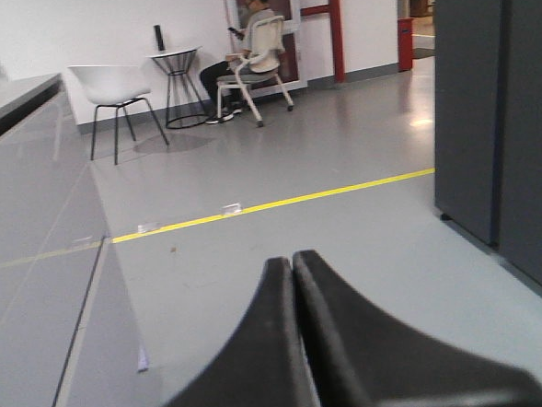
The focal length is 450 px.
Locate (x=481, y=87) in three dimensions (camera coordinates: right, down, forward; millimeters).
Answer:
(664, -369, 1448)

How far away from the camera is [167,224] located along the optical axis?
217.9 centimetres

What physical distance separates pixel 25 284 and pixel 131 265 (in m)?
1.271

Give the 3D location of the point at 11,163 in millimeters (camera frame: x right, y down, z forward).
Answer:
(-383, -59, 653)

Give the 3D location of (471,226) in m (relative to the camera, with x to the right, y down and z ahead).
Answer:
(0.720, 0.080, 1.666)

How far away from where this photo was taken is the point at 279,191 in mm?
2376

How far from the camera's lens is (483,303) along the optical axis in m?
1.429

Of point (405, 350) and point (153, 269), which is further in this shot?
point (153, 269)

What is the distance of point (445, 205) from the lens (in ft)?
5.944

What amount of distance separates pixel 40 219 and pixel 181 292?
0.971 metres

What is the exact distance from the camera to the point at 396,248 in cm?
175.3

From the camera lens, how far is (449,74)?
160.2cm

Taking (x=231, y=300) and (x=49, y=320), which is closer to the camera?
(x=49, y=320)

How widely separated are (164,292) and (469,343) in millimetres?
1012

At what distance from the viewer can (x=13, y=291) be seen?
22.89 inches

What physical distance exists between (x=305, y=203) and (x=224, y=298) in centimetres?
76.1

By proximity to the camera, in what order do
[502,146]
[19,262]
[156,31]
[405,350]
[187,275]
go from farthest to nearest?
[156,31] → [187,275] → [502,146] → [19,262] → [405,350]

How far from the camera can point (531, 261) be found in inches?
55.13

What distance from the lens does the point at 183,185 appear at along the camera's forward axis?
103.72 inches

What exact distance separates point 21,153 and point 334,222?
4.795 feet

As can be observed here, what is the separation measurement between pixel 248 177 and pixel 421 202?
985mm

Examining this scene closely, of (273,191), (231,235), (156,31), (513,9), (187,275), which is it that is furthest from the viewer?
(156,31)

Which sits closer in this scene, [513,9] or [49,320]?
[49,320]
